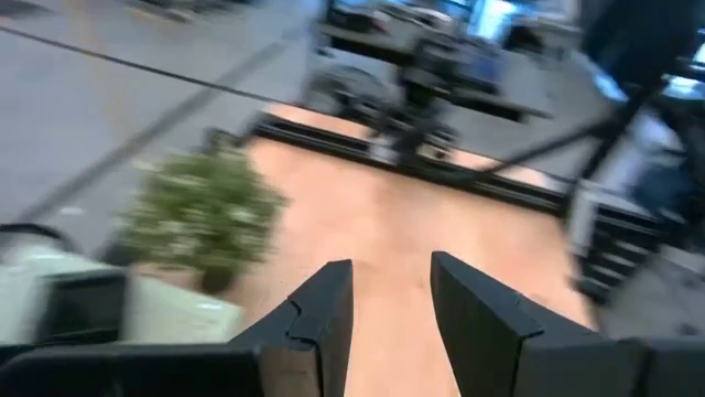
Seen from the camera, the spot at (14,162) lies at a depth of 177cm.
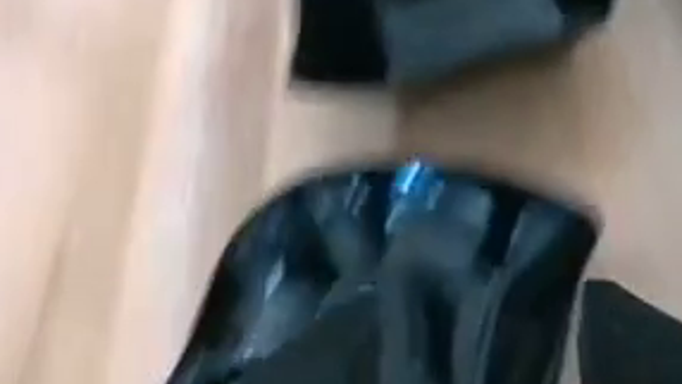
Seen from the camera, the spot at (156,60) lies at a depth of 28cm.
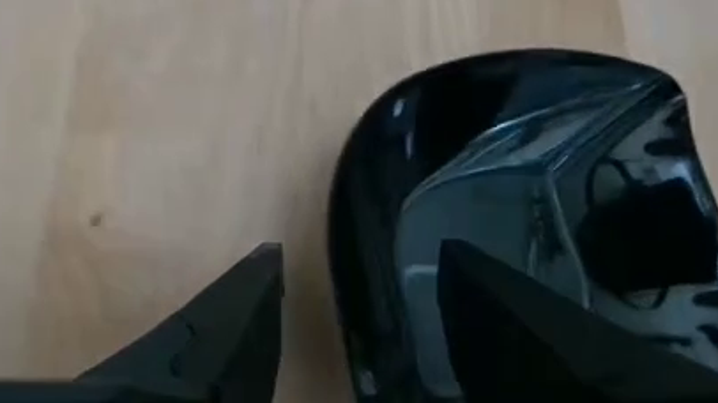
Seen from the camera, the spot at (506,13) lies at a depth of 16cm.
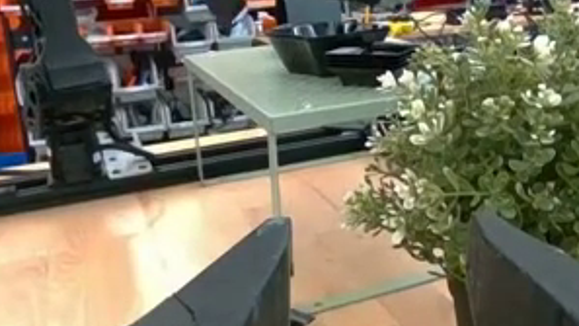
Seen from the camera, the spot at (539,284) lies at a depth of 8cm.
